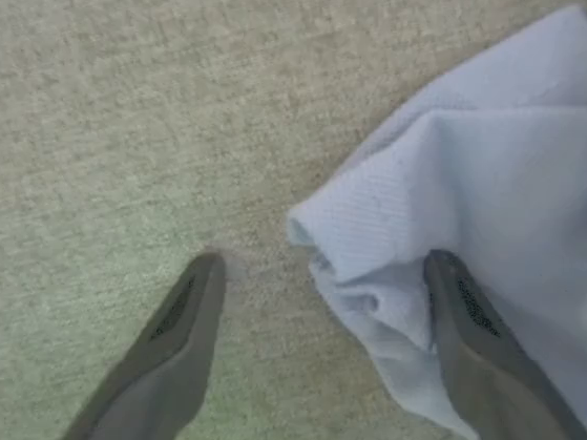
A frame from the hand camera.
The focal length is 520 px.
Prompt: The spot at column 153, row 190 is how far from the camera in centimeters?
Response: 9.9 cm from the camera.

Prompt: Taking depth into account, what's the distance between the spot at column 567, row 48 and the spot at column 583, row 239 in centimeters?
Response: Straight line: 3.5 cm.

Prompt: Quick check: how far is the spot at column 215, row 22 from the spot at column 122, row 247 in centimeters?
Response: It's about 4.6 cm.

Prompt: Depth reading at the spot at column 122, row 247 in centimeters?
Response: It's about 10.1 cm away.

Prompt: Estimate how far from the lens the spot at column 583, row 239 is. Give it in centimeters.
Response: 9.1 cm from the camera.

